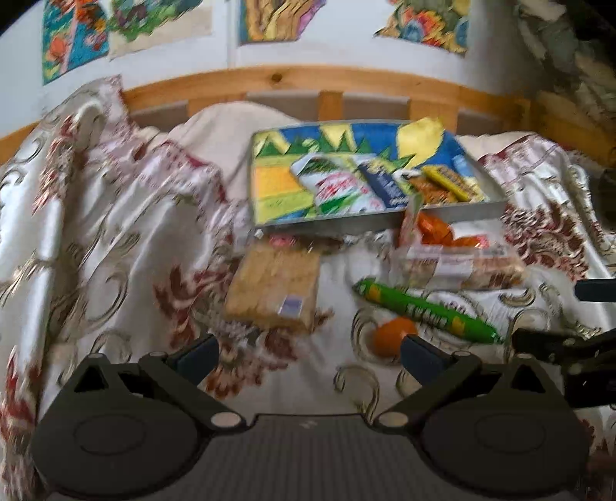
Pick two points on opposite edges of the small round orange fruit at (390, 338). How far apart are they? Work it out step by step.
Real span ≈ 3.7 cm
Endpoints: (376, 356), (407, 318)
Span in the image = sqrt((407 - 376)^2 + (356 - 318)^2) = 49 px
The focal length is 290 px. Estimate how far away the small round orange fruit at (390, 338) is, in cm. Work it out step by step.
Distance from the camera = focal length * real span / span in the image = 290 * 3.7 / 49 = 21.9 cm
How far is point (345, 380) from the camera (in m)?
0.18
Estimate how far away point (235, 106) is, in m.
0.44
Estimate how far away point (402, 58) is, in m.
0.48
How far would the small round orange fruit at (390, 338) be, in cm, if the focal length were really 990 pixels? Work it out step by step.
Distance from the camera = focal length * real span / span in the image = 990 * 3.7 / 49 = 74.8 cm
